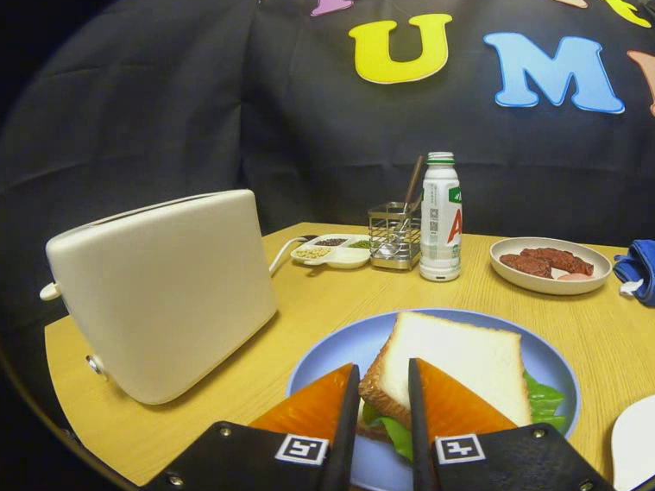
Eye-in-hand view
[INFO] point (302, 353) depth (from camera) (metres): 0.26
[INFO] depth order point (584, 343) vs point (326, 459) - farther: point (584, 343)
[INFO] camera depth of point (219, 91) (metres): 0.84
